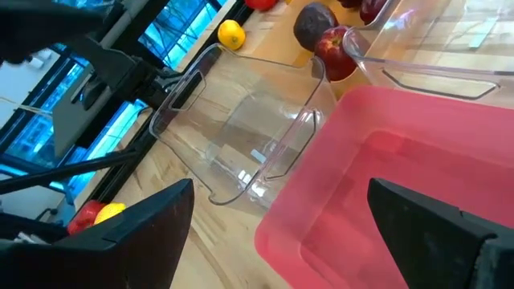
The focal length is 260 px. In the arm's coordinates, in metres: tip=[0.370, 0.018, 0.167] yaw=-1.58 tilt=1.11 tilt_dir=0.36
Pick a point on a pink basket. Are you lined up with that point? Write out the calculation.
Pink basket: at (353, 213)
Going straight down, the gripper lands at: (395, 265)
Gap right in the image ≈ -0.025 m
Gap up in the image ≈ 0.054 m
Image right, in the arm's axes = (cos(yaw), sin(yaw)) = (cos(-1.58), sin(-1.58)) = (-0.009, -1.000)
Image up, in the arm's axes = (-sin(yaw), cos(yaw)) = (1.000, -0.009)
Move = gap right × image right + gap up × image up = -0.025 × (-0.009, -1.000) + 0.054 × (1.000, -0.009) = (0.054, 0.025) m
New position = tip + move = (0.370, 0.018) + (0.054, 0.025) = (0.424, 0.043) m
Length of the move = √(0.054² + 0.025²) = 0.060 m
Lined up (within 0.02 m)? 0.060 ≥ 0.02, so no
